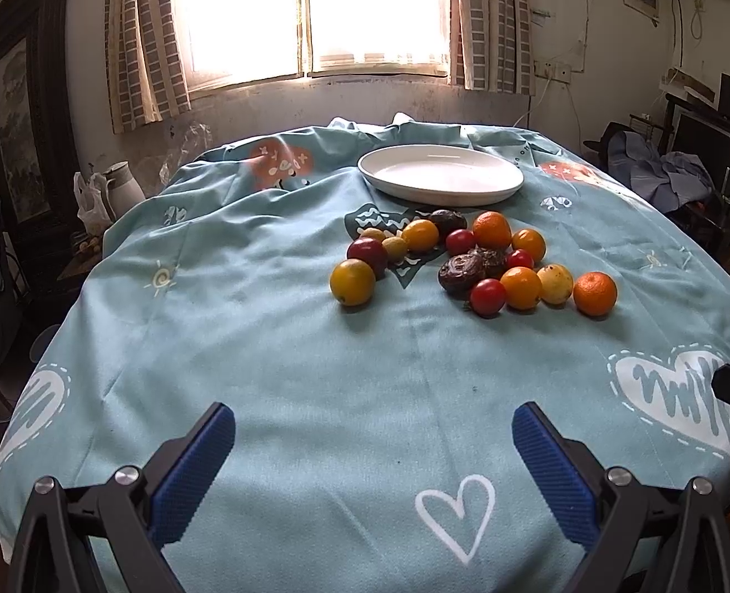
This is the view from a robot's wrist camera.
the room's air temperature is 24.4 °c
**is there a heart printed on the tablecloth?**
yes, there is

**Looking at this photo, what's the depth of the white kettle located at (120, 190), in inches? Reply in plain English.**
Close to 32.8 in.

**So how far away from us is the yellow-orange fruit located at (352, 282) in this picture, in inches? Reply in plain English.**
It's 11.0 in away.

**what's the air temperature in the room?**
24.4 °c

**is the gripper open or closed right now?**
the gripper is open, with its jaws spread wide apart.

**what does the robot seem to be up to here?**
it looks like it's getting ready to pick up fruit from the table, maybe to put it on the plate.

**Determine whether the spot located at (262, 377) or the empty white plate located at (440, 175) is closer to the camera. Reply in plain English.**
The spot located at (262, 377), it seems.

